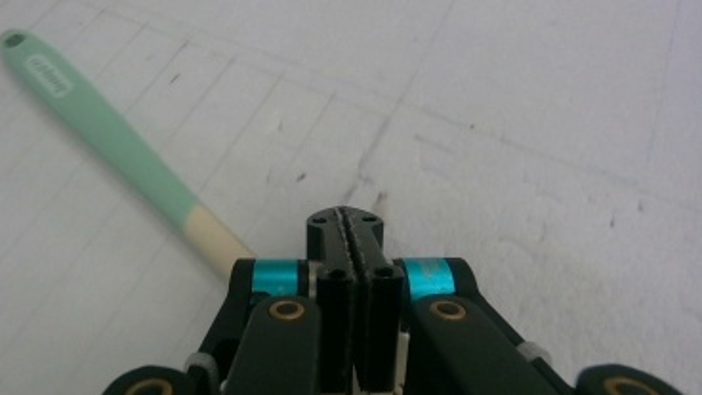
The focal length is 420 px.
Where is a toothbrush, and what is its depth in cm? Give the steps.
Location: (107, 134)
Endpoints: (108, 163), (137, 134)
Span in the image = sqrt((137 - 108)^2 + (163 - 134)^2) = 41 px
Real span: about 1.3 cm
Depth = focal length * real span / span in the image = 420 * 1.3 / 41 = 13.3 cm
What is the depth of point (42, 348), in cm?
10.5
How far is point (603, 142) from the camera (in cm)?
12.5
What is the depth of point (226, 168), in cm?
12.5
